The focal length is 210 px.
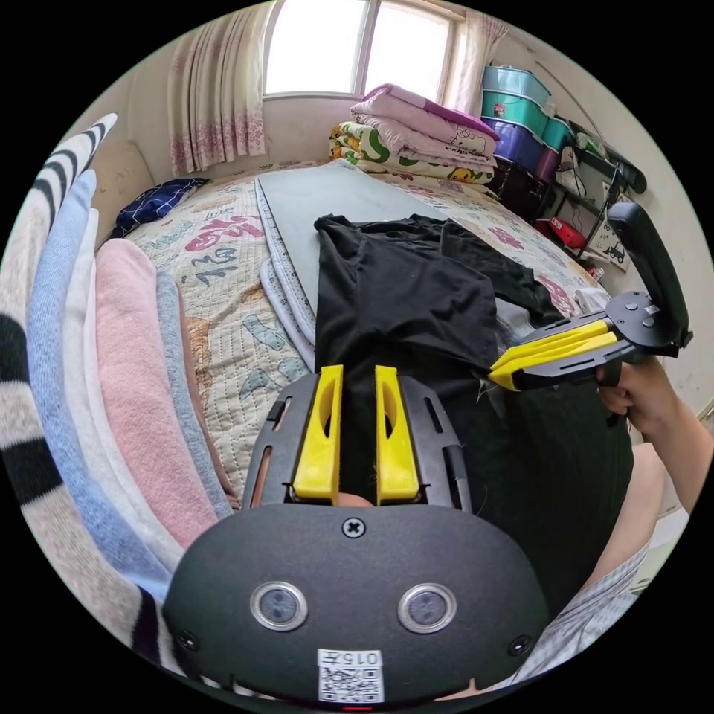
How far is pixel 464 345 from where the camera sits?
23.9 cm

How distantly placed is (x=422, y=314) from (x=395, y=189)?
2.489 feet

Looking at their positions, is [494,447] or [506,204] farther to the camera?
[506,204]

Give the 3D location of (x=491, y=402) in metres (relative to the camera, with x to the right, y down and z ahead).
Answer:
(0.150, 0.044, 0.205)

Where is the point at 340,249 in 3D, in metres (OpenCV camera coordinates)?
(-0.031, -0.194, 0.322)

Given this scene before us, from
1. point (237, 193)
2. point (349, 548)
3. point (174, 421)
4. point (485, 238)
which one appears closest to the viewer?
point (349, 548)

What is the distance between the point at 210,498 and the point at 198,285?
14.62 inches

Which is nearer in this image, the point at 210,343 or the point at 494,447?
the point at 494,447

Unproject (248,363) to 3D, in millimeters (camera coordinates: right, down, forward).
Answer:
(-137, -1, 238)

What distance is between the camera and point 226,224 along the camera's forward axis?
1.399ft

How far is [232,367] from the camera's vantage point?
0.235 meters

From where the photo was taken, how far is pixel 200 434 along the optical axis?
0.490 feet

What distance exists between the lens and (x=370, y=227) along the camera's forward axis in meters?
0.385

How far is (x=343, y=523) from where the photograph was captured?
0.047 meters

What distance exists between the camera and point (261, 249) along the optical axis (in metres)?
0.370

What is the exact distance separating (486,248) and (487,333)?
31.8 centimetres

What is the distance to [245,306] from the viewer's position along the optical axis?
290mm

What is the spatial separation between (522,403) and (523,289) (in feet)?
0.912

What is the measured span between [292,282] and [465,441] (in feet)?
1.014

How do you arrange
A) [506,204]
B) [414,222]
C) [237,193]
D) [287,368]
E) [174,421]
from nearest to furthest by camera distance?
[174,421], [287,368], [414,222], [237,193], [506,204]

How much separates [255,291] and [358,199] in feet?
1.545

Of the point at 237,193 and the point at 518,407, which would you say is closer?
the point at 518,407

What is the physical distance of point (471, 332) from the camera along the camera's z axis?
0.826ft
